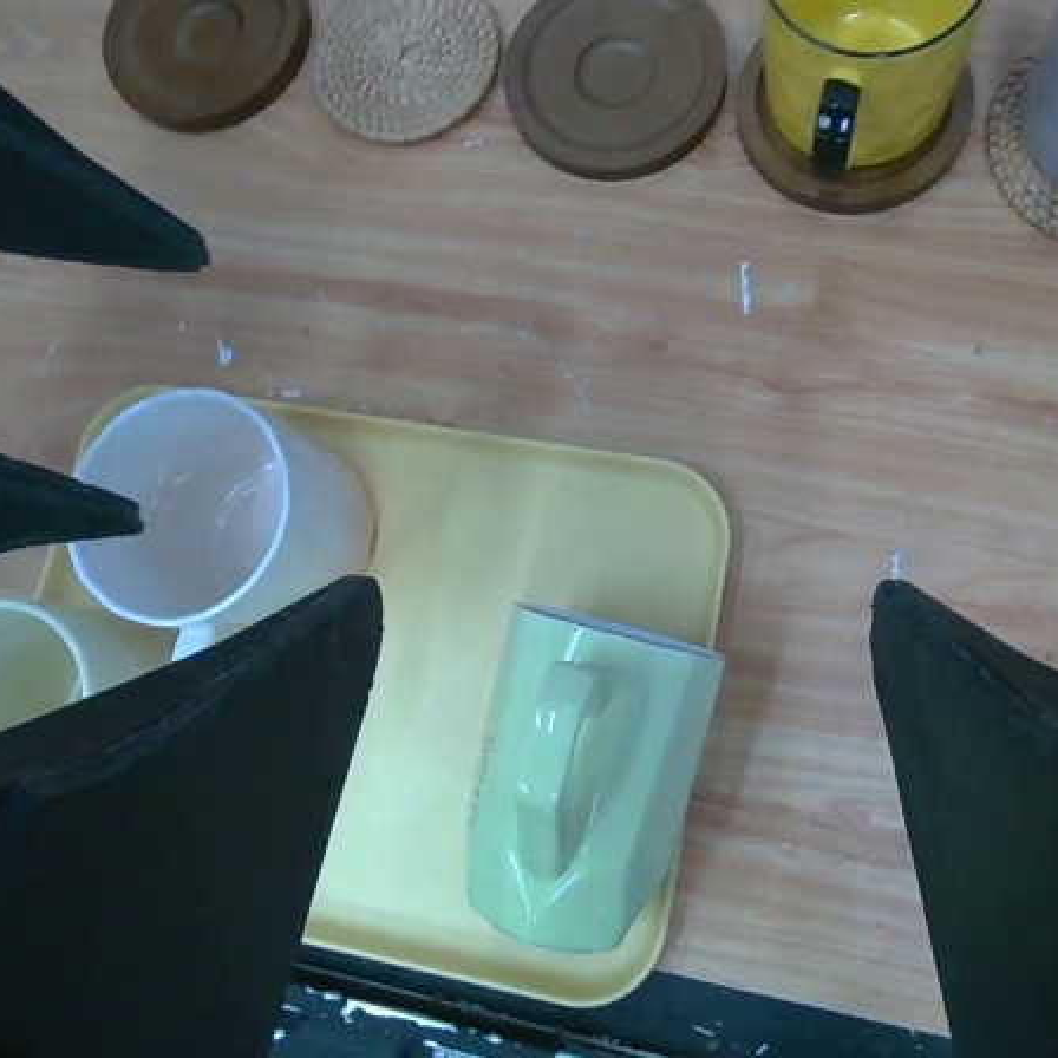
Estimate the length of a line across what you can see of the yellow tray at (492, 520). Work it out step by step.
True size ≈ 22.3 cm
Edge pixels: (417, 969), (497, 437)
Apparent size = sqrt((497 - 417)^2 + (969 - 437)^2) = 538 px
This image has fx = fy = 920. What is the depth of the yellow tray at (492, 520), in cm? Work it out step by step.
Distance = focal length * true size / apparent size = 920 * 22.3 / 538 = 38.1 cm
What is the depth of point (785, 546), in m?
0.396
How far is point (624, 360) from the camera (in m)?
0.422
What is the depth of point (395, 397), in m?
0.430
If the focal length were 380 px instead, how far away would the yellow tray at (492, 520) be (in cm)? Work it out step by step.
Distance = focal length * true size / apparent size = 380 * 22.3 / 538 = 15.8 cm
